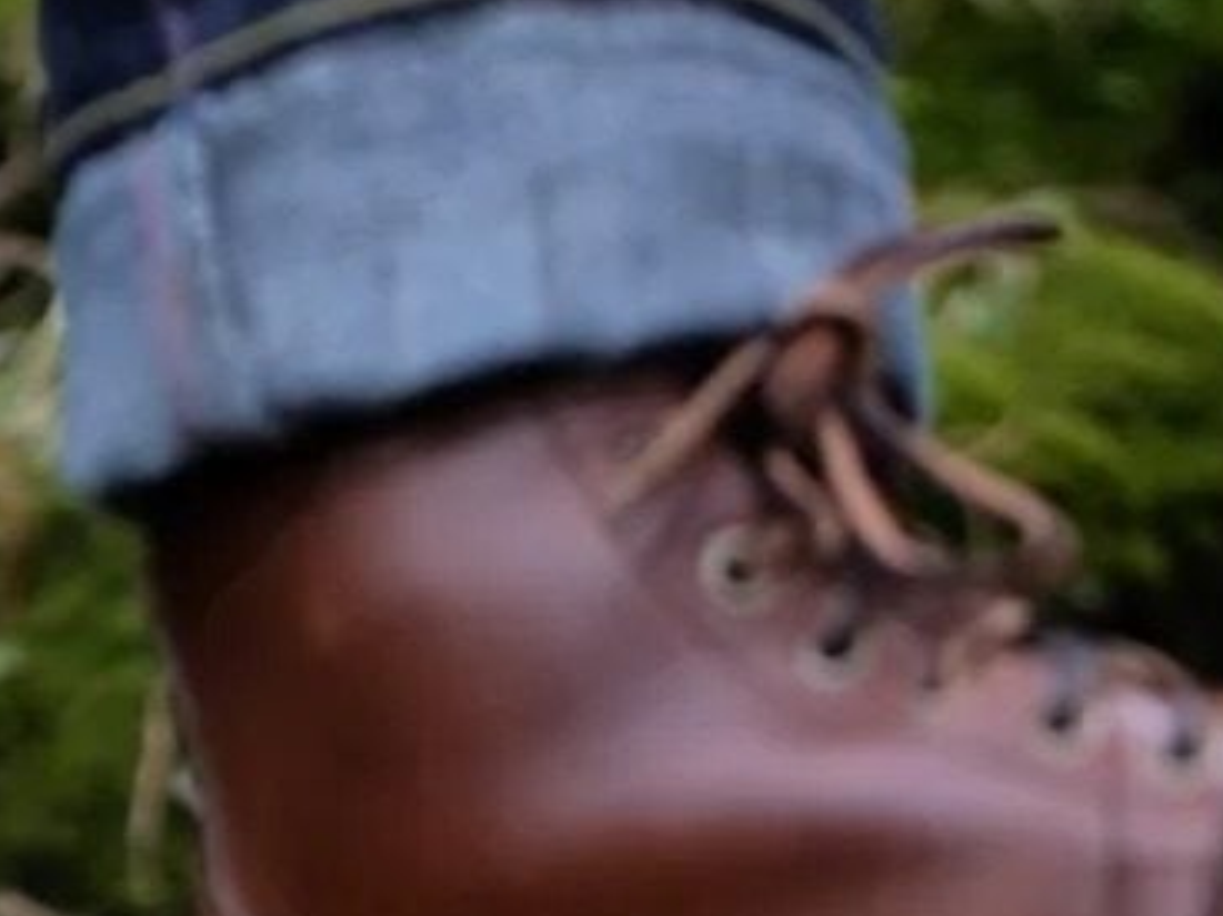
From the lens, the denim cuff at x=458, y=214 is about 86.0 cm away.
